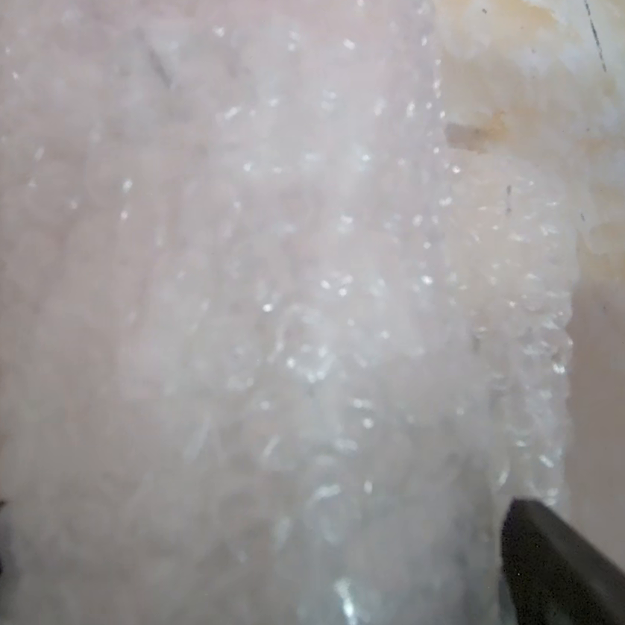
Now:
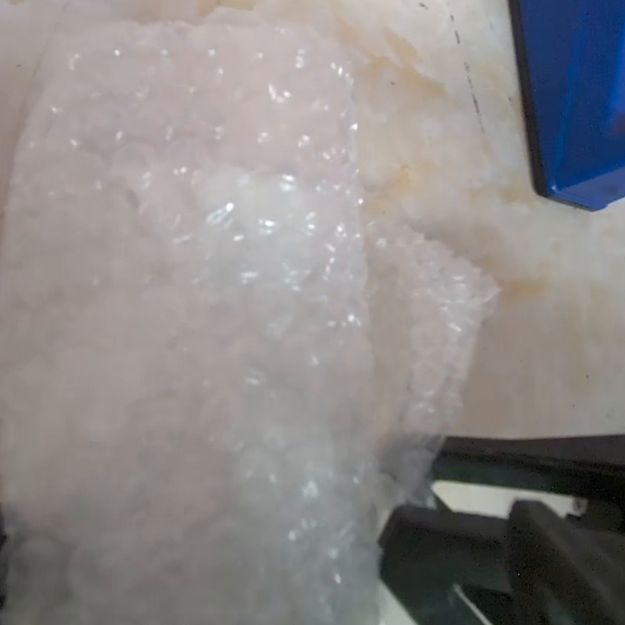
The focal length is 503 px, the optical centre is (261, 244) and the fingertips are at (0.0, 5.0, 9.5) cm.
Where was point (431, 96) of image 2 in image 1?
[535, 26]
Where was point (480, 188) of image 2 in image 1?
[601, 138]
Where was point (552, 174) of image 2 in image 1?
out of view
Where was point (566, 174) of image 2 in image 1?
out of view
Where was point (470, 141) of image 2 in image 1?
[588, 80]
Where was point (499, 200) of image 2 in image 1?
out of view
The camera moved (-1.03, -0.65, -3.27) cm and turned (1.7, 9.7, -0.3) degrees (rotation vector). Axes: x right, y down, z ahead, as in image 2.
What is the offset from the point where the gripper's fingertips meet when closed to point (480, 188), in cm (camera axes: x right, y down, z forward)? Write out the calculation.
Match in image 1: (601, 138)
Lens distortion: small, but non-square pixels can throw off triangulation
Depth ≈ 26.8 cm
Right of the camera ≈ 11.7 cm
Down from the camera ≈ -2.8 cm
Offset = (right, down, depth) - fingertips = (11.7, -2.8, 26.8) - (0.0, 5.0, 9.5) = (11.7, -7.8, 17.3) cm
Between the fingers? no
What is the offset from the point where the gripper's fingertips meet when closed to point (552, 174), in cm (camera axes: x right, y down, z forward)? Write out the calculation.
Match in image 1: out of view, so can't triangulate
Depth ≈ 28.8 cm
Right of the camera ≈ 16.7 cm
Down from the camera ≈ -3.8 cm
Offset = (right, down, depth) - fingertips = (16.7, -3.8, 28.8) - (0.0, 5.0, 9.5) = (16.7, -8.8, 19.3) cm
Between the fingers? no
